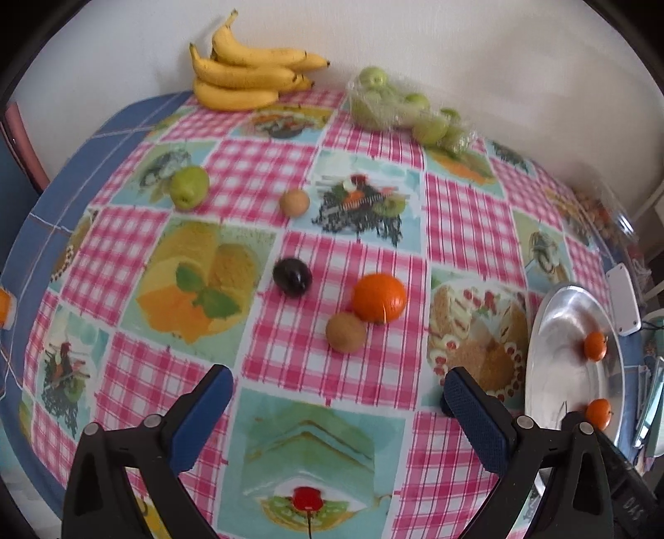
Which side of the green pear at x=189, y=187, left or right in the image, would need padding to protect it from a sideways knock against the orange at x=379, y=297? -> right
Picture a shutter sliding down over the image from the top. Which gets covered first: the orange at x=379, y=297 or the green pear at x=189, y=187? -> the green pear
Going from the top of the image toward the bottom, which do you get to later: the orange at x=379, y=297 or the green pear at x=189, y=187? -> the orange
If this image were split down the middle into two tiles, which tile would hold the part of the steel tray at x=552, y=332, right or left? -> right
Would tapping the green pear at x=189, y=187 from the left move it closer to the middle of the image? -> yes
